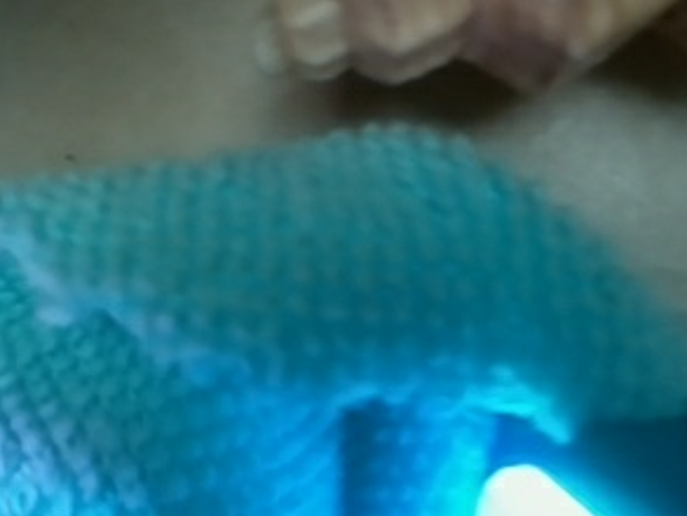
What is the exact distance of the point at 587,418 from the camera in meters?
0.071

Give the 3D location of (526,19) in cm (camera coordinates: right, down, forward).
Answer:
(1.2, -1.6, 5.4)

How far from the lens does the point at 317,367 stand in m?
0.069

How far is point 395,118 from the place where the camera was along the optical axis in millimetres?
77

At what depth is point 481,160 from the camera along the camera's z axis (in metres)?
0.075

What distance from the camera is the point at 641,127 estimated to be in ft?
0.246

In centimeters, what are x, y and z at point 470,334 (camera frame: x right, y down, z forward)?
(1.1, 0.7, 7.1)

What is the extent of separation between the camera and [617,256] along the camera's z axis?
3.00 inches

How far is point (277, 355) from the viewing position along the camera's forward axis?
0.068m

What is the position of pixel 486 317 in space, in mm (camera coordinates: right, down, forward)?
(12, 5, 72)

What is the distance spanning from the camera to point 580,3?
5.2cm

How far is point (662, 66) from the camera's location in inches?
2.93
